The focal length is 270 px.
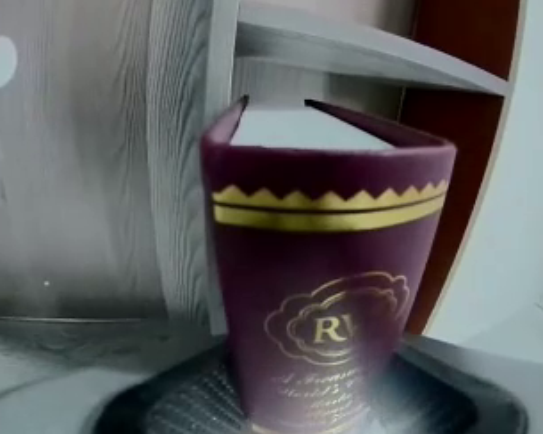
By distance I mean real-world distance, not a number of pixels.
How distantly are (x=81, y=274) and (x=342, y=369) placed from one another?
320 millimetres

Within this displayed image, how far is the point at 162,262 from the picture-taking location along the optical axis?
0.887 ft

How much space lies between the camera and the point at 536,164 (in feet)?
1.21

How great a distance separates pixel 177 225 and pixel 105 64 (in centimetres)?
16.0

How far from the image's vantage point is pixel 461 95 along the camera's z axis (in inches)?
7.38

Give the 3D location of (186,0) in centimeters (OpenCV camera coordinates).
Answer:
(-7.3, -16.7, 17.4)

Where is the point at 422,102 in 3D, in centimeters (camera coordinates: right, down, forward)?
(15.4, -12.0, 23.6)

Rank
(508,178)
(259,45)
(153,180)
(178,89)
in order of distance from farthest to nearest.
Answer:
(508,178) → (153,180) → (178,89) → (259,45)

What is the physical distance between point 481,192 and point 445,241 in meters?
0.06

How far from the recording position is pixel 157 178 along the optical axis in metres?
0.23

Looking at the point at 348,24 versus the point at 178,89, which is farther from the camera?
the point at 178,89

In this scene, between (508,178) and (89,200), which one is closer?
(89,200)

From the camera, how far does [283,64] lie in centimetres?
23.4

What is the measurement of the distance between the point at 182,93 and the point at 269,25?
0.403 ft

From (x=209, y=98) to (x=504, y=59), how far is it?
22.0 cm

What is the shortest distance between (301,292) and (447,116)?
24.7 cm

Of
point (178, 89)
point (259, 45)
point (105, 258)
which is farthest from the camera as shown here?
point (105, 258)

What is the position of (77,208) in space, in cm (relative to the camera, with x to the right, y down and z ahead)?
(-19.8, -0.6, 25.0)

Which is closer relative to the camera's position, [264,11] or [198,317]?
[264,11]

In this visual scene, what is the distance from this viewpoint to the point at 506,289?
0.58 metres

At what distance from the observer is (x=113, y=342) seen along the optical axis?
27.7 centimetres

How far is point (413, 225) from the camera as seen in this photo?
47 mm

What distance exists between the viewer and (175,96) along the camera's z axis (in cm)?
20.7
